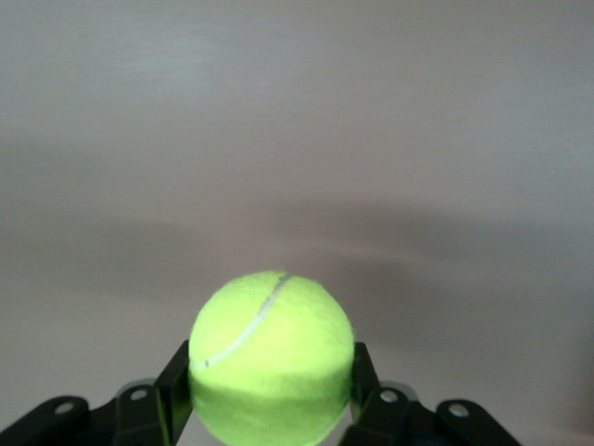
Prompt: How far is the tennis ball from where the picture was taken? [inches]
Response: around 4.5 inches

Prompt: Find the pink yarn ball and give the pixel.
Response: not in view

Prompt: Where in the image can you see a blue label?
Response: not in the image

